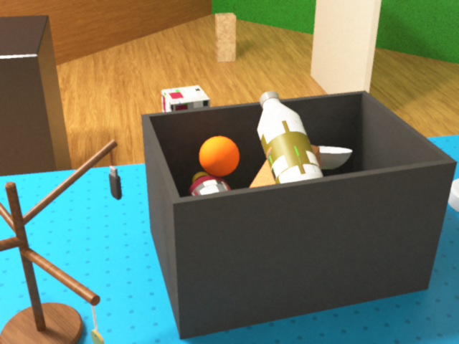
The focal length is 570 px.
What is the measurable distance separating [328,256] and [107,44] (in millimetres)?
3767

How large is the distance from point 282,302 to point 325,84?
9.371 ft

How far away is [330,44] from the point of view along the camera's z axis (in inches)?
132.99

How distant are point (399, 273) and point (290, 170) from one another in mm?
237

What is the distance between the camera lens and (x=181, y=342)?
772 millimetres

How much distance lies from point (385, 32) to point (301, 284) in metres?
3.773

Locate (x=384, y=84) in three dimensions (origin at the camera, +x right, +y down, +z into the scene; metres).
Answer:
(0.981, -0.553, 3.643)

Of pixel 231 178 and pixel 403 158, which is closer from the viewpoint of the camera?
pixel 403 158

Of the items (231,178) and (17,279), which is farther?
(231,178)

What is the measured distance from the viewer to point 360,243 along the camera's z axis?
0.780 meters

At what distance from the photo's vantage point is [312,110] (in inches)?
37.47

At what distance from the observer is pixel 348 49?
3114mm

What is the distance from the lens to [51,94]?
2104 mm

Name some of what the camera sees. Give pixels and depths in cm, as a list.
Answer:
- bottle (285,142): 77.8 cm

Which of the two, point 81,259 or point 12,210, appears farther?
point 81,259

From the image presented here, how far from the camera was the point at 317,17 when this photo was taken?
11.643 ft

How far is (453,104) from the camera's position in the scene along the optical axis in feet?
11.084

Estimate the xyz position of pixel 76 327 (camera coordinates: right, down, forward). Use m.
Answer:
(-0.207, 0.211, 0.776)
